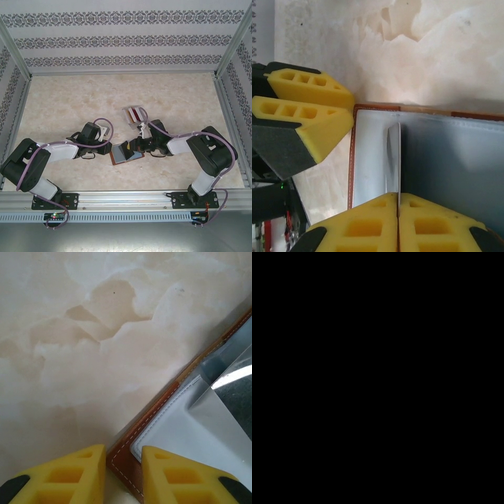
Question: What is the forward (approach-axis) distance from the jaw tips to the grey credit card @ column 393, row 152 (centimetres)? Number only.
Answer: 3.3

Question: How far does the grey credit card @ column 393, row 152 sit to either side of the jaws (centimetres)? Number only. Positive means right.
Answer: -0.3

